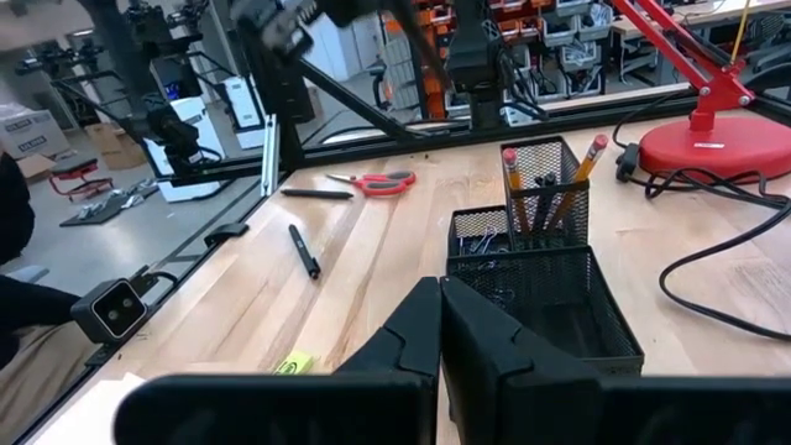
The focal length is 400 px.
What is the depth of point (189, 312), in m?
0.413
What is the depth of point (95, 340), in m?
0.374
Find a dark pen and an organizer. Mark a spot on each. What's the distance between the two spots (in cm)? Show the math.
Dark pen: pixel (312, 265), depth ~ 43.3 cm
Organizer: pixel (545, 156), depth ~ 33.0 cm
Gap in the image plane ~ 23.7 cm
Depth gap = 43.3 - 33.0 = 10.3 cm
Distance = sqrt(gap in the image plane**2 + depth gap**2) = sqrt(23.7**2 + 10.3**2) = 25.8 cm
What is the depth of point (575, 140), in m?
0.602
